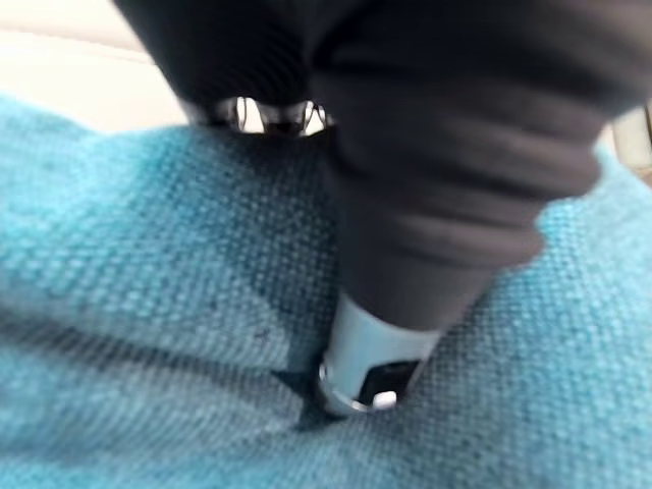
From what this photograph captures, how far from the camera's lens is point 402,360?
3.10 inches

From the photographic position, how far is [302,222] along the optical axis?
8.8 centimetres

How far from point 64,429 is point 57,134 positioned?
0.082 metres

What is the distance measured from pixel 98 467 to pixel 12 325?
41 millimetres

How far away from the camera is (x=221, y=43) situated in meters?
0.068

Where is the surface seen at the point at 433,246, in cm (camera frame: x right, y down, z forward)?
(1.9, -0.2, 5.8)

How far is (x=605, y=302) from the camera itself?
7.9 centimetres

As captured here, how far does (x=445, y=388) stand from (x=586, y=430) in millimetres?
31

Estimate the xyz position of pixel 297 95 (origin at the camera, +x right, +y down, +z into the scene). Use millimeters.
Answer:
(-10, -45, 87)

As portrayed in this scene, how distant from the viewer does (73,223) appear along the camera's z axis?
0.244 ft

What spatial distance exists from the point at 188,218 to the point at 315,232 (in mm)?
34

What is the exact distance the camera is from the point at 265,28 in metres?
0.064

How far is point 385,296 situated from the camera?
0.068 m

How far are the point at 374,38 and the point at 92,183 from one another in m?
0.081

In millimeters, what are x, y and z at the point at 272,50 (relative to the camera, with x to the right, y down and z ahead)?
(-14, -46, 70)

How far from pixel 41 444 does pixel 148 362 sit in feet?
0.098

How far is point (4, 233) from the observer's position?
0.068 metres

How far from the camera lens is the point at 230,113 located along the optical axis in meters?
0.098
